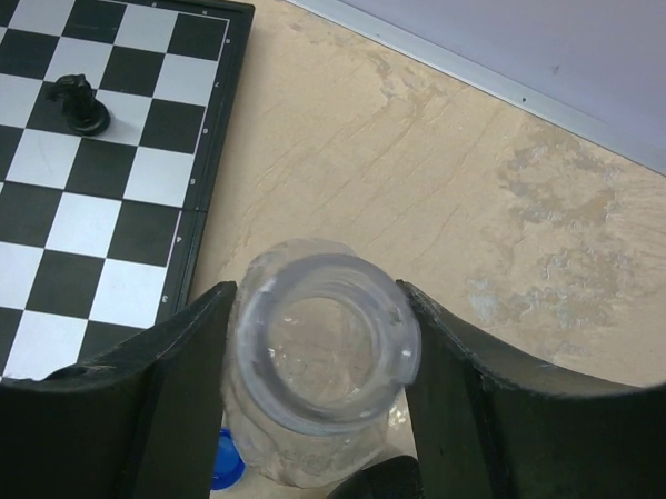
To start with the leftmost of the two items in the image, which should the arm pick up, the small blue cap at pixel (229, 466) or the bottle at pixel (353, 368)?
the small blue cap
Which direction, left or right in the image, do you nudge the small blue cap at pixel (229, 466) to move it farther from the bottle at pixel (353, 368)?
left
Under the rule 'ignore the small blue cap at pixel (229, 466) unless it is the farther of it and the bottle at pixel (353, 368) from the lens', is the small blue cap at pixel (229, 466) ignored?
no
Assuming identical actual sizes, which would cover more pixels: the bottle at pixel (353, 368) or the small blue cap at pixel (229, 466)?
the bottle
